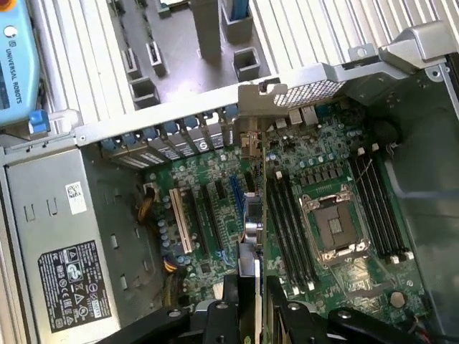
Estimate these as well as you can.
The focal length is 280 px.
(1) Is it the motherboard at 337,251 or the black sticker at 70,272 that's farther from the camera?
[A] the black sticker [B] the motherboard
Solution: B
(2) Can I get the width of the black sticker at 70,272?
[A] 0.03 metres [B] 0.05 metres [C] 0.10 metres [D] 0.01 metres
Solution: B
